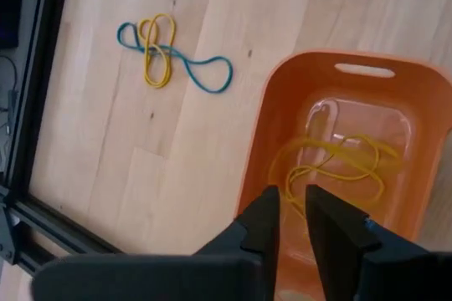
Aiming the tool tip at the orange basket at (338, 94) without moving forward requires 0.044 metres right and 0.028 metres up.
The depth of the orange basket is 0.200 metres.
